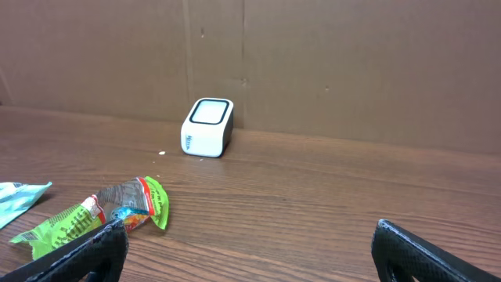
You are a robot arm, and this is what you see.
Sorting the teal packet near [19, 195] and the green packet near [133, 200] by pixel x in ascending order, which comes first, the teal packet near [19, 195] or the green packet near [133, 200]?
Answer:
the teal packet
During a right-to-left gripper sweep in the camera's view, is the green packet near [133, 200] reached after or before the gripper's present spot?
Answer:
after
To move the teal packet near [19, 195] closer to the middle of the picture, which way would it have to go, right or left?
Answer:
right
